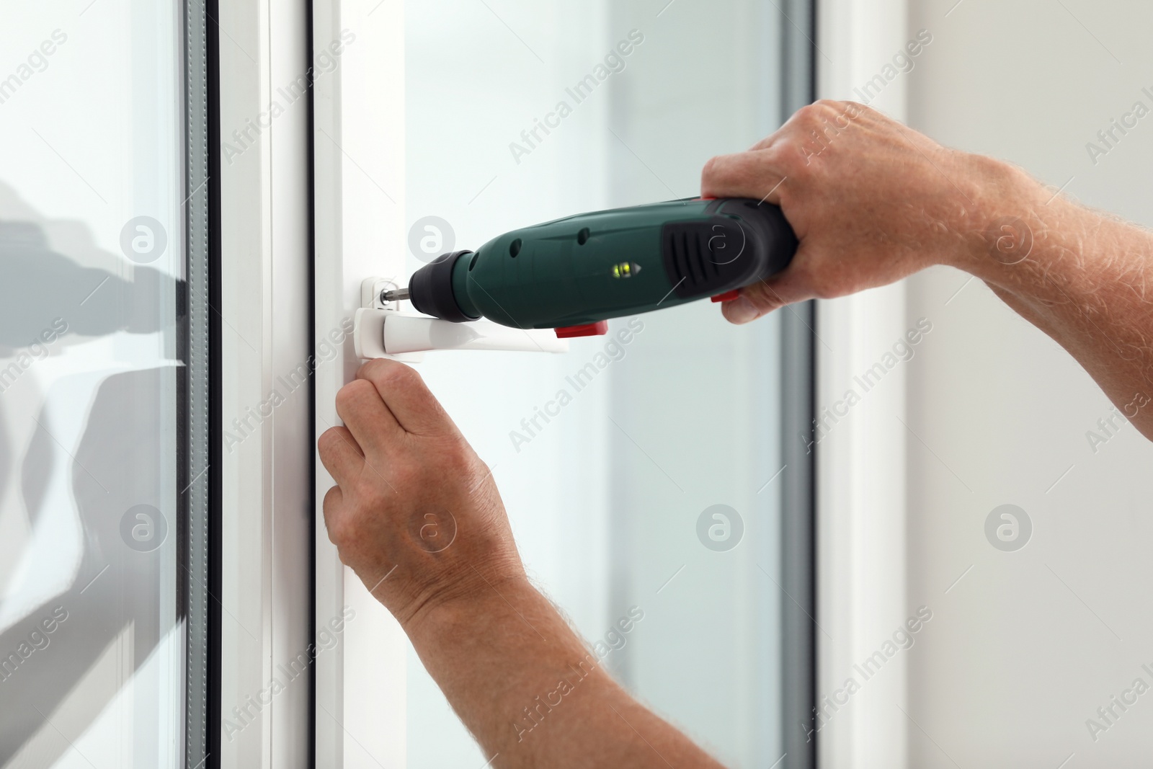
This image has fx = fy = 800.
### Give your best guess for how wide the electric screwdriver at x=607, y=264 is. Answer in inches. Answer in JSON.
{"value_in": 2.3}

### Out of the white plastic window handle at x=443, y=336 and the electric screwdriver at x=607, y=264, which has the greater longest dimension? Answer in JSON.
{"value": "electric screwdriver"}

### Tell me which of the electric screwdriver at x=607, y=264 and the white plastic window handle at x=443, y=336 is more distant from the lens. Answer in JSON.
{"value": "white plastic window handle"}

